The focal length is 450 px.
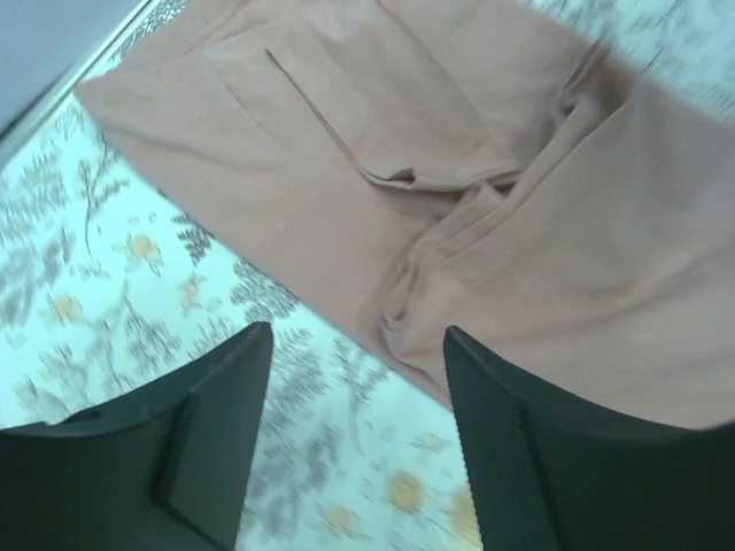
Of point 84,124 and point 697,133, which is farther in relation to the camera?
point 84,124

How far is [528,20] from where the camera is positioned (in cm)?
28.9

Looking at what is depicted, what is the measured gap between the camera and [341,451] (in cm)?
24.4

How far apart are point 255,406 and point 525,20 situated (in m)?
0.29

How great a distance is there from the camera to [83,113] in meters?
0.29

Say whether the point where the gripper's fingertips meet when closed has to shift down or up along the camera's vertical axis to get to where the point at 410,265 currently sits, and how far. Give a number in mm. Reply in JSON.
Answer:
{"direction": "up", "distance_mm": 26}

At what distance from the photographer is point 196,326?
0.26 metres

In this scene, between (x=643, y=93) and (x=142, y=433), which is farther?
(x=643, y=93)

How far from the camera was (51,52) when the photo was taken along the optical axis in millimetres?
294

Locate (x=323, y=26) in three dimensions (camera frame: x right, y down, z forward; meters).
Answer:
(-0.023, -0.164, 0.290)

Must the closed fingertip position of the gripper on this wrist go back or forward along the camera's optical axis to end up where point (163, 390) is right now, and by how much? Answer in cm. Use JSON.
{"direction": "back", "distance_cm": 6.1}

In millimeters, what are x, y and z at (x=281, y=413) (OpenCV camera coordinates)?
(-42, 74, 250)

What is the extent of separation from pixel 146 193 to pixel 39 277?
8.2cm

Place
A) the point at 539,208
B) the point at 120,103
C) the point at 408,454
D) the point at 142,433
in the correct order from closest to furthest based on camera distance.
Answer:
the point at 142,433 < the point at 408,454 < the point at 539,208 < the point at 120,103

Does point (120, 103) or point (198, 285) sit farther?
point (120, 103)

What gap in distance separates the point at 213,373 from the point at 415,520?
18.4 cm

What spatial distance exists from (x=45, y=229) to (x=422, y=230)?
0.23 metres

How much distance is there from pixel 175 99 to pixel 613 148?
276 millimetres

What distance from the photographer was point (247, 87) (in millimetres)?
290

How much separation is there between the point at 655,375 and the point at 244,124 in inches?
11.09

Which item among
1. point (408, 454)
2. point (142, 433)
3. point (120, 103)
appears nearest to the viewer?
point (142, 433)

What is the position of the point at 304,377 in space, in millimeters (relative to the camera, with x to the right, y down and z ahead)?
(-30, 55, 253)

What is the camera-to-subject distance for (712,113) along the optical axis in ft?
0.89

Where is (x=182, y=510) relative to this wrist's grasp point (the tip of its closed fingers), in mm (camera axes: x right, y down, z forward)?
(-30, 23, -70)

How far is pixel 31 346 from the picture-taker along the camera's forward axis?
0.27 m

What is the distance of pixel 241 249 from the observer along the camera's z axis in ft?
0.88

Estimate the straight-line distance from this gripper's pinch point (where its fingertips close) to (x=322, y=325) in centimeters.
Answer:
11.0
